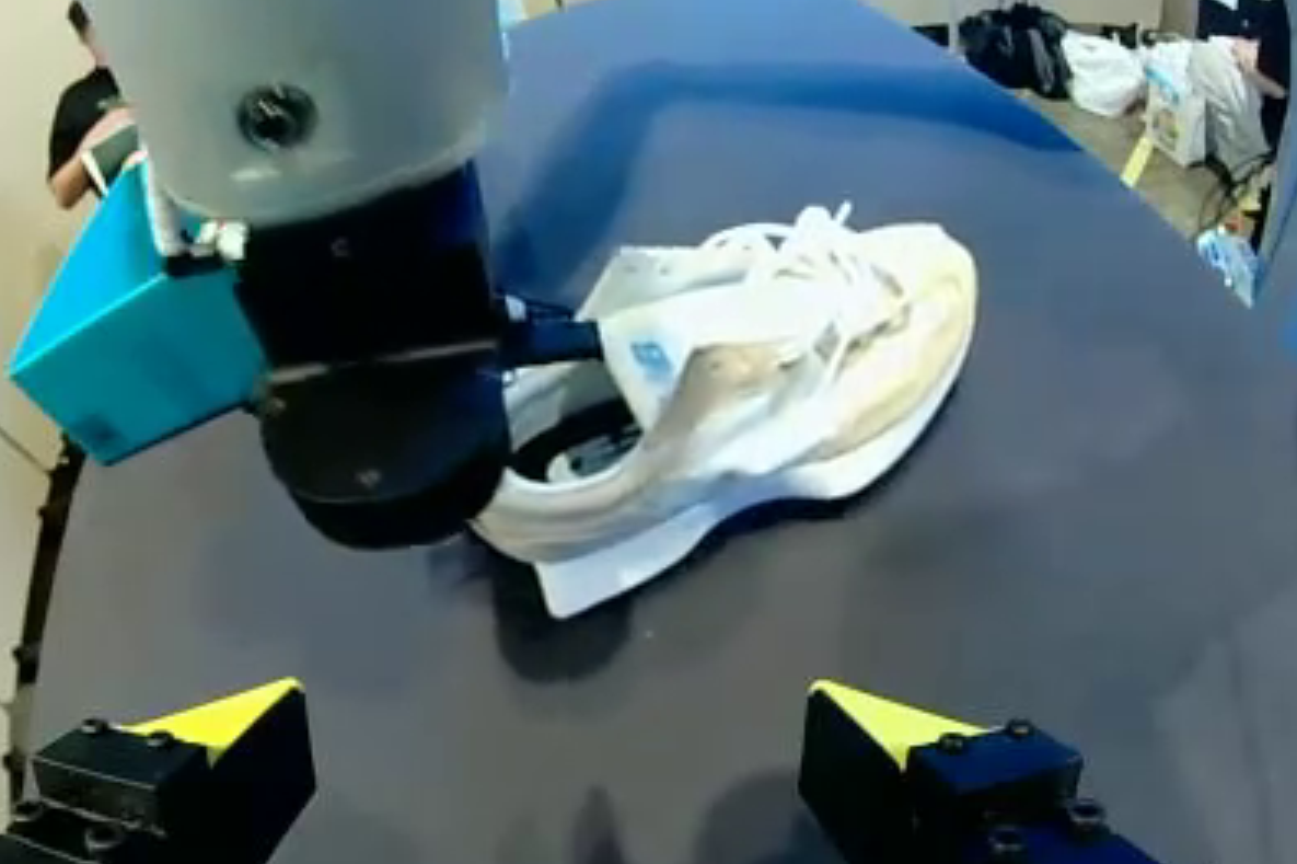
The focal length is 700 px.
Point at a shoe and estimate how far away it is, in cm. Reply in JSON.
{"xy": [783, 356], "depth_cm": 27.3}
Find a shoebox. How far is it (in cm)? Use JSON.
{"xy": [132, 356], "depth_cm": 47.6}
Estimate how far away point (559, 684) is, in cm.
32.7
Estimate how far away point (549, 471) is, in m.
0.323
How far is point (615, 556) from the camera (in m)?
0.318
